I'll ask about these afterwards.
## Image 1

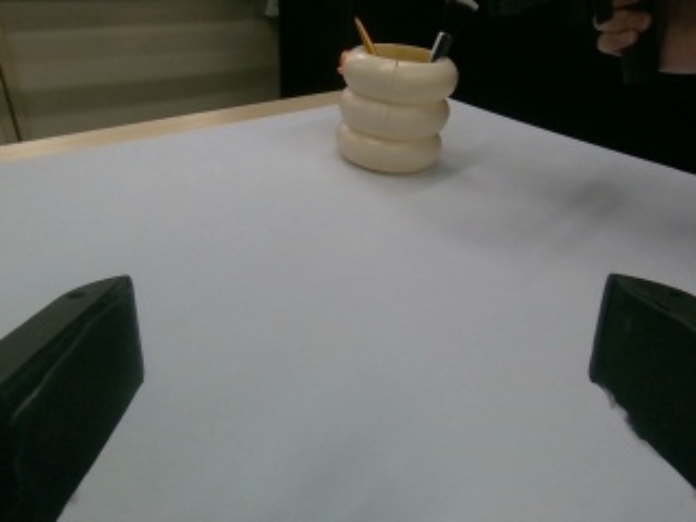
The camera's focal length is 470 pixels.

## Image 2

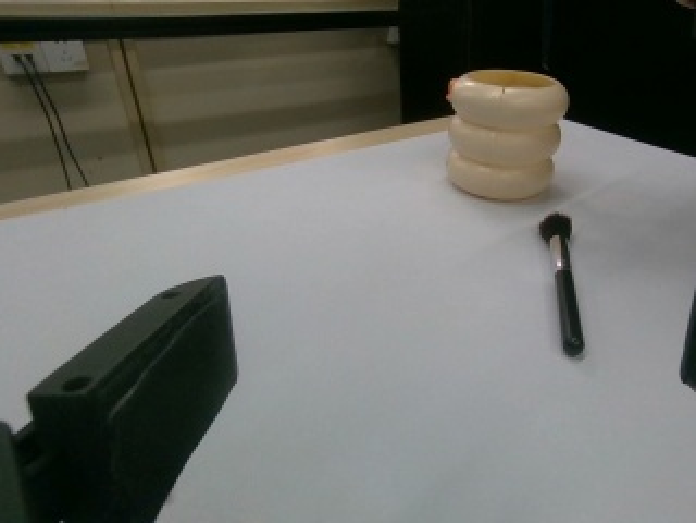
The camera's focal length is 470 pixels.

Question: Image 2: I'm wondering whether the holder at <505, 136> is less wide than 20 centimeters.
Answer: Yep.

